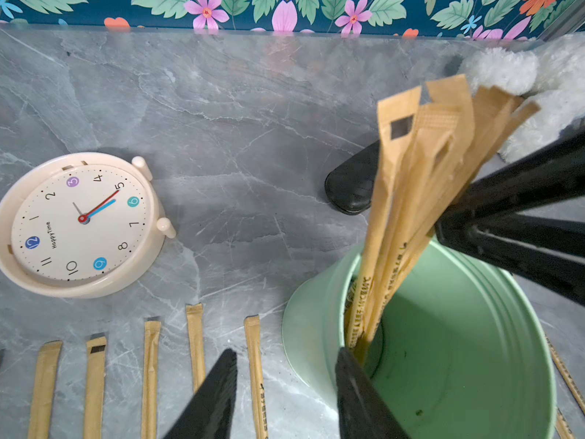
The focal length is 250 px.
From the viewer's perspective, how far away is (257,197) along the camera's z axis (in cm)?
28.7

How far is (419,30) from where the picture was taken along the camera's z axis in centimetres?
47.0

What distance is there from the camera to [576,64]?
0.343 m

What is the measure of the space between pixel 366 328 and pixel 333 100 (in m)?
0.328

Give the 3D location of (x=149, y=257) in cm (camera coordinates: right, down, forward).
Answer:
(-13.4, 3.3, 22.9)

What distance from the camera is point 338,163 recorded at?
1.060ft

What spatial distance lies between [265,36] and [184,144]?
0.225 meters

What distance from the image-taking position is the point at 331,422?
221 millimetres

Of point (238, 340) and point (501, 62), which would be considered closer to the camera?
point (238, 340)

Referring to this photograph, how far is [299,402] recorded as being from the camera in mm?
222

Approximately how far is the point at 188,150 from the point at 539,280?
12.21 inches

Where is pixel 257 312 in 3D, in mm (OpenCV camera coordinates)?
(-35, 86, 243)

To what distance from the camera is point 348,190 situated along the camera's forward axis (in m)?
0.277

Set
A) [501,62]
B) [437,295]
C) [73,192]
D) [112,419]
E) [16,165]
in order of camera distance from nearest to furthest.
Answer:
[437,295], [112,419], [73,192], [16,165], [501,62]

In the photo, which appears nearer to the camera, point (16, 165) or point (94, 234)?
point (94, 234)

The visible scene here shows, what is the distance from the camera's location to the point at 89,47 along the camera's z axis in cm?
32.2

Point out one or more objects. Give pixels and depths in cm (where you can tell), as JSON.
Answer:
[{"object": "clock", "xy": [79, 224], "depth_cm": 21.6}, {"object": "straws", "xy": [399, 213]}]

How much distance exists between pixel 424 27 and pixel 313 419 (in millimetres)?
608
